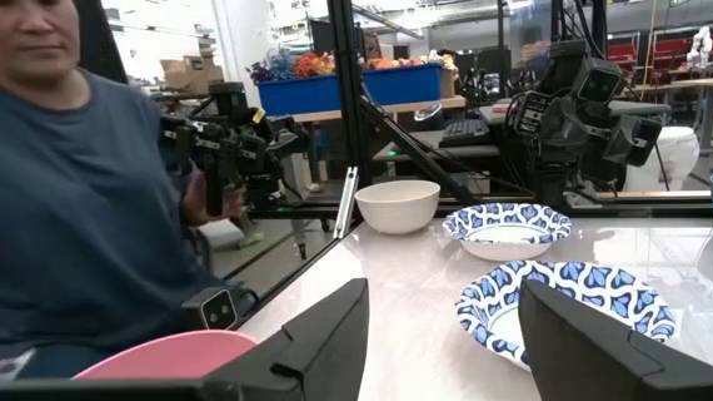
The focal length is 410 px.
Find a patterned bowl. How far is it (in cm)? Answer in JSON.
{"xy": [477, 226], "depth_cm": 64.2}
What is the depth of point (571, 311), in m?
0.083
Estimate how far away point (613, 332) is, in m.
0.073
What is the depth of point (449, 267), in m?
0.588
